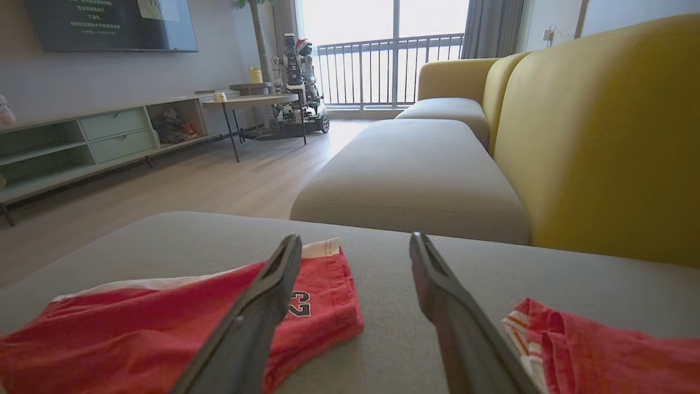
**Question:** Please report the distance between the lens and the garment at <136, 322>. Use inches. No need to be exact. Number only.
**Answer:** 9

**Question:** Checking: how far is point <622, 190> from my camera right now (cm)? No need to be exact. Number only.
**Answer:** 41

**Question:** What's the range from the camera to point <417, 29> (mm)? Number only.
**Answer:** 2876

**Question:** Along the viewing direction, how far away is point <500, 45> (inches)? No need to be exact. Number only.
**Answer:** 100

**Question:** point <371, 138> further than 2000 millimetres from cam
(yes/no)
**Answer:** No

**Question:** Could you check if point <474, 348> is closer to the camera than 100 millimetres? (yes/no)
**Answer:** Yes

